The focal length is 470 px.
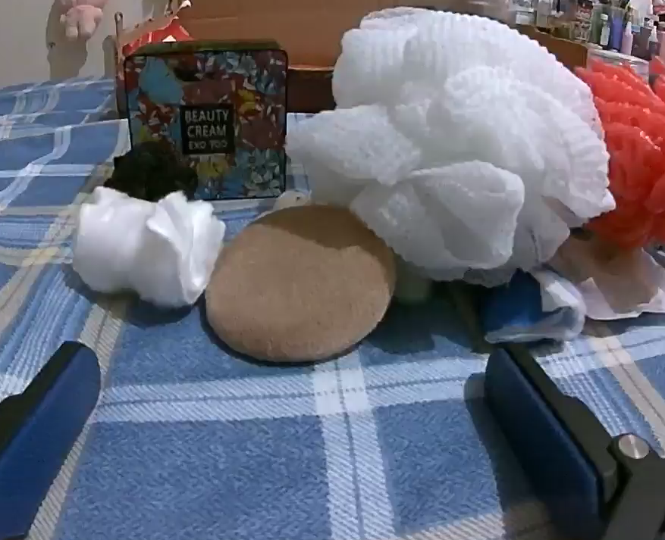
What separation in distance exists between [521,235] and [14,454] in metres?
0.125

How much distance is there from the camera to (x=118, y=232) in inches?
4.86

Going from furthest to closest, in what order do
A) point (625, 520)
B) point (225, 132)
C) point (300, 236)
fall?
point (225, 132)
point (300, 236)
point (625, 520)

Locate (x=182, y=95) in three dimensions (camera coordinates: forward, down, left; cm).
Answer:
(17.2, -7.0, 6.1)

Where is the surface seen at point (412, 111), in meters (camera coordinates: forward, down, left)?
(0.113, -0.040, -0.021)

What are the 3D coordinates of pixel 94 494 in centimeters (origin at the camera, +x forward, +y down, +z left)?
(8.0, 4.9, 4.8)

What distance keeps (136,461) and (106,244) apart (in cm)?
6.5

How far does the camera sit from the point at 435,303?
0.468 feet

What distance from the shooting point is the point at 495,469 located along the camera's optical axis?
0.305 feet

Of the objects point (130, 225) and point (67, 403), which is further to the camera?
point (130, 225)

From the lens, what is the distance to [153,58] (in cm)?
16.1

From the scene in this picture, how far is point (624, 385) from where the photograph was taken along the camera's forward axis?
0.111 meters

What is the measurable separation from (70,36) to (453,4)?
4.196ft

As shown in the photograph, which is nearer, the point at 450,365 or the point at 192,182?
the point at 450,365

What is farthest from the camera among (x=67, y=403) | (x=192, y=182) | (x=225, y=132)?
(x=225, y=132)

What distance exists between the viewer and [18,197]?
18.6 centimetres

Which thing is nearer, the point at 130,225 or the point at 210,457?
the point at 210,457

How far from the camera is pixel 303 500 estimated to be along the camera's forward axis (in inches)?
3.41

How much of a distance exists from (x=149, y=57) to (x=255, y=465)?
15.3cm

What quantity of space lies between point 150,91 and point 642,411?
0.671 ft

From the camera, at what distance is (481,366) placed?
0.120m

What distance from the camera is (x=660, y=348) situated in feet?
0.404
